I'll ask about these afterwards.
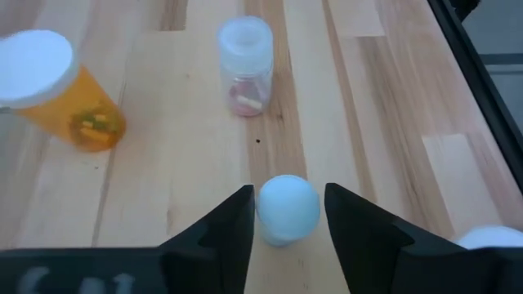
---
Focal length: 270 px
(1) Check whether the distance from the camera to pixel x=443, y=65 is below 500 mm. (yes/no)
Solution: yes
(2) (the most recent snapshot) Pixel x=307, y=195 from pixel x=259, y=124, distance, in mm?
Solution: roughly 98 mm
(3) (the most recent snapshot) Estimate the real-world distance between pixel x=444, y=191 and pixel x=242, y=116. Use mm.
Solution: roughly 145 mm
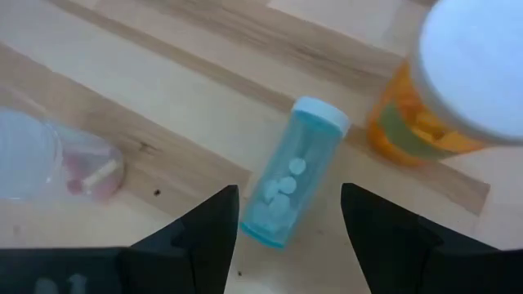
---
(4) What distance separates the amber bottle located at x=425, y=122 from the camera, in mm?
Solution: roughly 76 mm
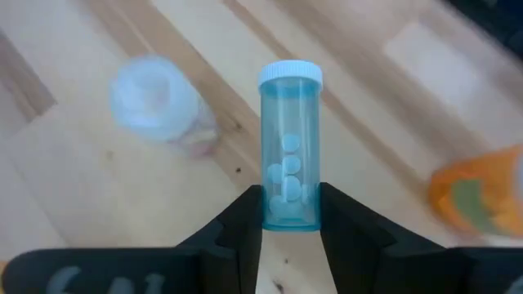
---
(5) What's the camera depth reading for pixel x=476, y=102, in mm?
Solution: roughly 158 mm
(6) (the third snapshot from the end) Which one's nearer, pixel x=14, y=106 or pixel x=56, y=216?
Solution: pixel x=14, y=106
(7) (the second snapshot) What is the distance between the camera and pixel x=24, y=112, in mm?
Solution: roughly 155 mm
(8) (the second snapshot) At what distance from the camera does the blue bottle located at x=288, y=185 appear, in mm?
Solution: roughly 115 mm
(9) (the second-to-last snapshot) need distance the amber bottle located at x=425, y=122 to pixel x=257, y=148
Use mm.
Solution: roughly 76 mm
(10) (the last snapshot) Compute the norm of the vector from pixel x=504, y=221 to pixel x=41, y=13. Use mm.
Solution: roughly 292 mm
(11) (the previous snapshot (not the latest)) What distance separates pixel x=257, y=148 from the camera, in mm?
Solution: roughly 133 mm
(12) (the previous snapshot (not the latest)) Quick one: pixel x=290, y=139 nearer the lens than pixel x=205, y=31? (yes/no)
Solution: yes
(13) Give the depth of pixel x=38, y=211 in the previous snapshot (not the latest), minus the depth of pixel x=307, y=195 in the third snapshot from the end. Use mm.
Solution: 37 mm
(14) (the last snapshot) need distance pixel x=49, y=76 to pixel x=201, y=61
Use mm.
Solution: roughly 103 mm
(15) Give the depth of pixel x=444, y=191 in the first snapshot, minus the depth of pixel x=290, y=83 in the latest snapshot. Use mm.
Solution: 72 mm
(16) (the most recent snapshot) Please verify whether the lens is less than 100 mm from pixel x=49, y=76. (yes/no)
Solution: no
